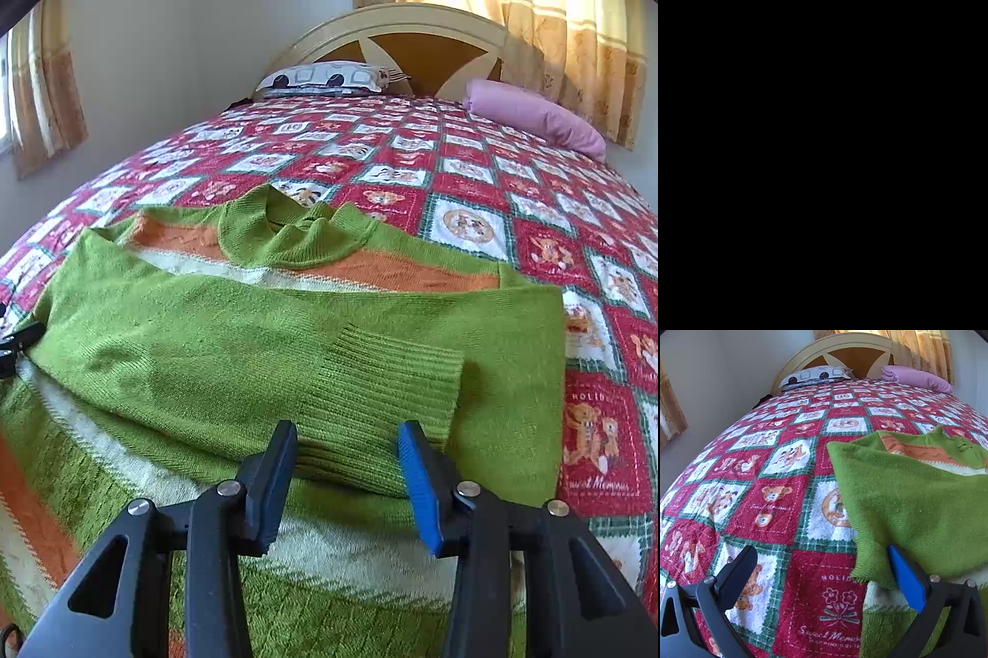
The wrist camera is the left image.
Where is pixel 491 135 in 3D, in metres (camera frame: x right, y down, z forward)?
(0.389, -0.487, 0.584)

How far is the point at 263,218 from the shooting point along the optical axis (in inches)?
10.06

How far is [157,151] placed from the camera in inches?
24.00

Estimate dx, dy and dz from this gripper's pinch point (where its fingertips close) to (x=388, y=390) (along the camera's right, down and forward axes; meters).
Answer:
(0.016, -0.019, 0.000)

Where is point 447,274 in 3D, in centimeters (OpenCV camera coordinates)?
(8.3, -4.0, 20.6)

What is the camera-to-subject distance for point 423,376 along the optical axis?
128mm

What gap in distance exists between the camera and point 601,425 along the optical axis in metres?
0.121

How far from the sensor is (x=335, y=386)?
131 mm

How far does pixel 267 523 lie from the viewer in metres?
0.066

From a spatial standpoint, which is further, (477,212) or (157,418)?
(477,212)

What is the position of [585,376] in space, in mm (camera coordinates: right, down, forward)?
(162, 28, 146)

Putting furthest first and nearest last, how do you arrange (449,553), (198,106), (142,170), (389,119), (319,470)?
1. (198,106)
2. (389,119)
3. (142,170)
4. (319,470)
5. (449,553)

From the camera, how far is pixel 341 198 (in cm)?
29.4

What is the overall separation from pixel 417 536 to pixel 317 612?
1.91 inches

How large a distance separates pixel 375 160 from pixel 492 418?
0.380 meters

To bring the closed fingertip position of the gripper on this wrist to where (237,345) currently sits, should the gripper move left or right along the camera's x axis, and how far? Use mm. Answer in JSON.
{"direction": "left", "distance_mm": 55}

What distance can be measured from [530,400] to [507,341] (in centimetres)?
3.7

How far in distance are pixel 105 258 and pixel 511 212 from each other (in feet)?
1.364

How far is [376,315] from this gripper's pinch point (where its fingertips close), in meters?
0.073

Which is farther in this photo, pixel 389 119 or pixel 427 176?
pixel 389 119

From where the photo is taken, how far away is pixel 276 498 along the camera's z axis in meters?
0.077

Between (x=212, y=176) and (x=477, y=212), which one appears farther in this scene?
(x=212, y=176)

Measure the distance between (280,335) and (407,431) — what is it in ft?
0.267

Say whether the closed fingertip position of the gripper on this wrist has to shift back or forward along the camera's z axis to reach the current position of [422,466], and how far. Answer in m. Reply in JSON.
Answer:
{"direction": "back", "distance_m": 0.044}

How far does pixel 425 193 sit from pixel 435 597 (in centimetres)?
34.1

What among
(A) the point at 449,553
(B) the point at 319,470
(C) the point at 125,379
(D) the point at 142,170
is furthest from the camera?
(D) the point at 142,170

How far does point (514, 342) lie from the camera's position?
0.477ft
